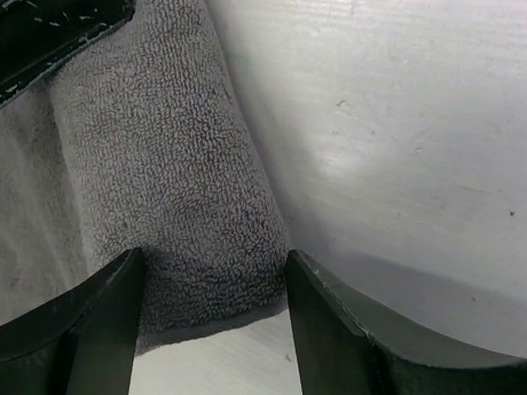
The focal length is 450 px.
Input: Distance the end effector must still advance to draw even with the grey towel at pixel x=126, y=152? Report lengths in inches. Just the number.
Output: 1.3
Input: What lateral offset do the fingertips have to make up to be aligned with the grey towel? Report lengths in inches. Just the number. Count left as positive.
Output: 1.2
